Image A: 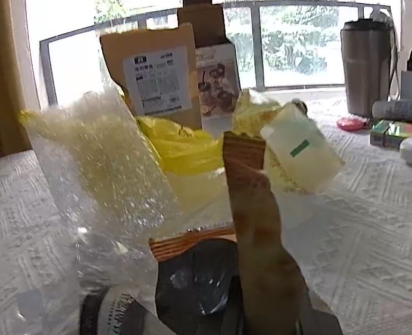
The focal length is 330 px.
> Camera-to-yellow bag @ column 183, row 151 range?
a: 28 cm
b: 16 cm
a: 28 cm
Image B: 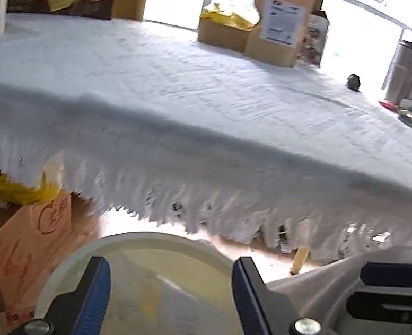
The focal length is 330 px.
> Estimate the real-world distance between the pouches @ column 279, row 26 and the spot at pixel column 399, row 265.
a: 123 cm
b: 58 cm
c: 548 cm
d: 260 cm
b: 58 cm
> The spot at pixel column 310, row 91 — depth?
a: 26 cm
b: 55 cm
b: 55 cm
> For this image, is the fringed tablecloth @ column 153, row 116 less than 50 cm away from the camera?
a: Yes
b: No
a: Yes
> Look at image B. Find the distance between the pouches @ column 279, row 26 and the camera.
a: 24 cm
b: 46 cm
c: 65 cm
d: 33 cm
c: 65 cm
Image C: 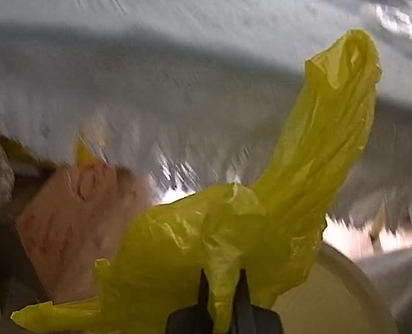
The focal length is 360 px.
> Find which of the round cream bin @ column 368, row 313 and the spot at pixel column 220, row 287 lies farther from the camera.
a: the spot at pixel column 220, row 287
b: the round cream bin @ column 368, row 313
b: the round cream bin @ column 368, row 313
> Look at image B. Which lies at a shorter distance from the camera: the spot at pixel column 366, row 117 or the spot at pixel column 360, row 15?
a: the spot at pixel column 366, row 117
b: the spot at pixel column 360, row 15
a: the spot at pixel column 366, row 117
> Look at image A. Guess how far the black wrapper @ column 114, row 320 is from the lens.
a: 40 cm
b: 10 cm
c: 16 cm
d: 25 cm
c: 16 cm
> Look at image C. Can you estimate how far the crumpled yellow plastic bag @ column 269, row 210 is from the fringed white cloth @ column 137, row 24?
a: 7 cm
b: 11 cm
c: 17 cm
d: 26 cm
c: 17 cm
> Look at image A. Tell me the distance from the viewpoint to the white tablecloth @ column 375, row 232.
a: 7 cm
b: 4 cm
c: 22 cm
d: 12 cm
c: 22 cm
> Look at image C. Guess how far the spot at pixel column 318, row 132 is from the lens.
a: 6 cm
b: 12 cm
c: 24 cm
b: 12 cm
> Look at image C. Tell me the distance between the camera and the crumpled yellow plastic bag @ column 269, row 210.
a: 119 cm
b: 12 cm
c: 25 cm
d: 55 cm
b: 12 cm
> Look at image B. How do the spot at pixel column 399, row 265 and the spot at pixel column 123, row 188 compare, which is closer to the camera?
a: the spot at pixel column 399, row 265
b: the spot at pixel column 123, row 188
a: the spot at pixel column 399, row 265
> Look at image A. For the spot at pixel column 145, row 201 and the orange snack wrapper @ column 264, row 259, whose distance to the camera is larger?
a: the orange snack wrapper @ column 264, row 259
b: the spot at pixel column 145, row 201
b: the spot at pixel column 145, row 201
